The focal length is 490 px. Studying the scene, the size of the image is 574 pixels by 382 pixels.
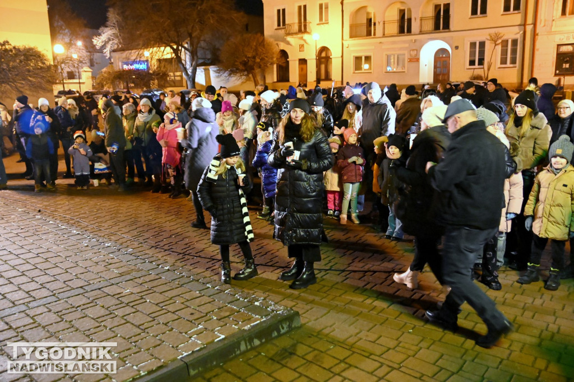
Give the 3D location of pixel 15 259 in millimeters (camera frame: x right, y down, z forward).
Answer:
(-3773, 956, 6801)

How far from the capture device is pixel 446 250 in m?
4.54

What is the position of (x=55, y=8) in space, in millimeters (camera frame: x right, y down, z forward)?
(-26225, -20694, 55406)

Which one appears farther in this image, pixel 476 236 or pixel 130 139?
pixel 130 139

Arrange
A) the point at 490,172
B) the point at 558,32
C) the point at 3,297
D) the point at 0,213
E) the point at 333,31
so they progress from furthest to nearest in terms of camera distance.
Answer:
the point at 333,31 > the point at 558,32 > the point at 0,213 > the point at 3,297 > the point at 490,172

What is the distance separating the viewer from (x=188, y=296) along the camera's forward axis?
5410 mm

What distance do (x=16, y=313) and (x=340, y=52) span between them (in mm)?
39910

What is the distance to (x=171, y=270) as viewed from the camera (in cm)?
634

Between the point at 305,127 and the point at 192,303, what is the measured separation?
2.34 m

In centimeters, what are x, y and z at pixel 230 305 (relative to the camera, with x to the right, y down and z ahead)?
(-60, 121, 517)

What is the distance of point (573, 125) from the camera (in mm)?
7320

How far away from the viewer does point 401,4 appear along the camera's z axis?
128ft

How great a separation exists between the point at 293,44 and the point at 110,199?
120 ft

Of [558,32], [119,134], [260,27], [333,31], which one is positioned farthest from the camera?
[260,27]

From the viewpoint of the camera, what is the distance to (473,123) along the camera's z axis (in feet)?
14.3

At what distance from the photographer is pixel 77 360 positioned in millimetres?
4156

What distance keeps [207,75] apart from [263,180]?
43745 millimetres

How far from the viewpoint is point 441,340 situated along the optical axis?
4656mm

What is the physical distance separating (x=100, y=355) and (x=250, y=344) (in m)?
1.33

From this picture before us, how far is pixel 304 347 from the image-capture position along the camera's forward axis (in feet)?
15.0

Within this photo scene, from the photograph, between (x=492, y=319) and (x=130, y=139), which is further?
(x=130, y=139)

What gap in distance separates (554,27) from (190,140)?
1235 inches

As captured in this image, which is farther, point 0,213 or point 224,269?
point 0,213
